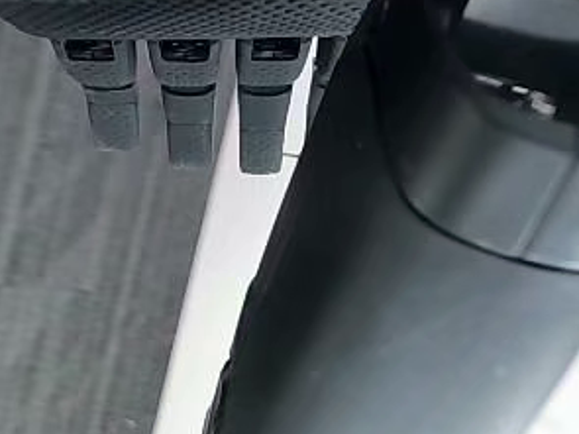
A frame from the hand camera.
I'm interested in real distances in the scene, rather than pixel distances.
(1) Distance, the spot at pixel 430,356 to the spot at pixel 481,283? Round it.
Solution: 0.01m.
(2) From the camera, how far is the spot at pixel 30,195? Round it.
Solution: 0.63m.
(3) Is distance camera to the spot at pixel 430,356 smaller than 0.1m?
Solution: Yes.
(4) How far back from the lens is the spot at pixel 328,315? Round it.
Solution: 0.08m.
(5) How far away from the viewer does the spot at pixel 450,38 sit? Round it.
Solution: 0.06m.
